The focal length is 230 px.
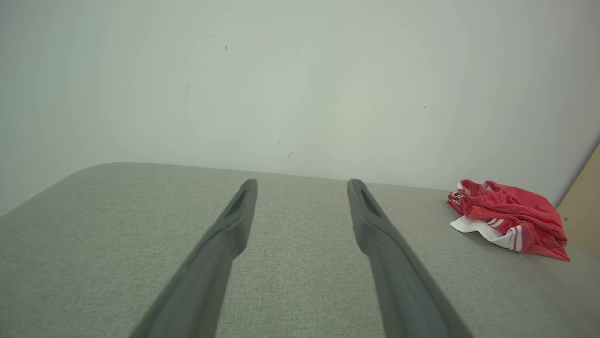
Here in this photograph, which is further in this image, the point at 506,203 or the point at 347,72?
the point at 347,72

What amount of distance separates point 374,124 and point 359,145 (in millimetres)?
72

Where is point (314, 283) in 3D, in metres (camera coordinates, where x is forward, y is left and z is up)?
(0.262, -0.015, -0.122)

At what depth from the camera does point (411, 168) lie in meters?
0.724

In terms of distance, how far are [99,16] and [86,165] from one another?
343mm

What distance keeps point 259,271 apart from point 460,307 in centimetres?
25.0

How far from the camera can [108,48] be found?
0.449 meters

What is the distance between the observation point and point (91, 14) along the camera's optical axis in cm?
41.4

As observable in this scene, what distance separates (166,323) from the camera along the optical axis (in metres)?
0.049

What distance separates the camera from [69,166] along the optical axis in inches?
20.95

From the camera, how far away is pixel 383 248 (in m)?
0.071

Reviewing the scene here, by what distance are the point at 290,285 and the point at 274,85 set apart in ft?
1.511

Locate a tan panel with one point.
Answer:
(584, 206)

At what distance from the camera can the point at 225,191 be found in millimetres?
390

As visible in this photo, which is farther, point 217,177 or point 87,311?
point 217,177

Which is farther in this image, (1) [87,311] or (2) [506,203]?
(2) [506,203]

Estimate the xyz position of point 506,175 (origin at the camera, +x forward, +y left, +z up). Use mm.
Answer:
(810, -759, 14)

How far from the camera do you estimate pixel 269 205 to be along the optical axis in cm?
37.5
